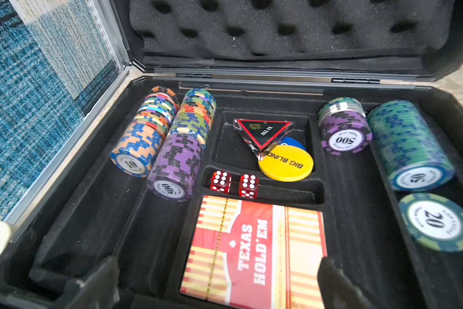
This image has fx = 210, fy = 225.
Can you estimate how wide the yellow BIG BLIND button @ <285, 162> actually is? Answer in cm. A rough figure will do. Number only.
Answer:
4
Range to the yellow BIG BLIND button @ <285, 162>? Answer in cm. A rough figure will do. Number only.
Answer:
18
